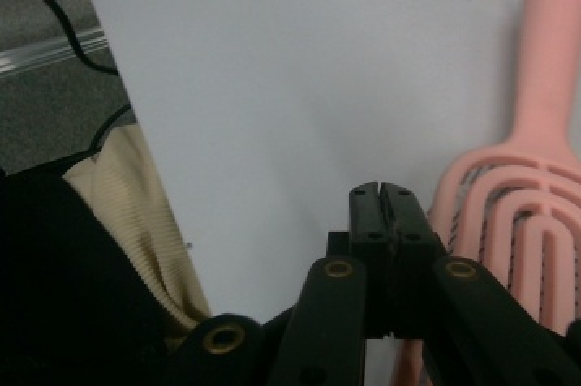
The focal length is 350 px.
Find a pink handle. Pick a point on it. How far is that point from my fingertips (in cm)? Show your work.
Where the fingertips would meet: pixel (371, 214), depth ≈ 11.2 cm
Pink handle: pixel (555, 18), depth ≈ 14.7 cm
Forward = object depth - fingertip depth = 14.7 - 11.2 = 3.5 cm
Right of the fingertips ≈ 8.0 cm
Down from the fingertips ≈ -8.0 cm
Distance = √(forward² + right² + down²) = √(3.5² + 8.0² + (-8.0)²) = 11.8 cm
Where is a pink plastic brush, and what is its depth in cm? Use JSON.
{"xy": [576, 247], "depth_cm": 9.3}
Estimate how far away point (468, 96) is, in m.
0.169
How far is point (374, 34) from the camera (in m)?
0.185
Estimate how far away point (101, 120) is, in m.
0.888
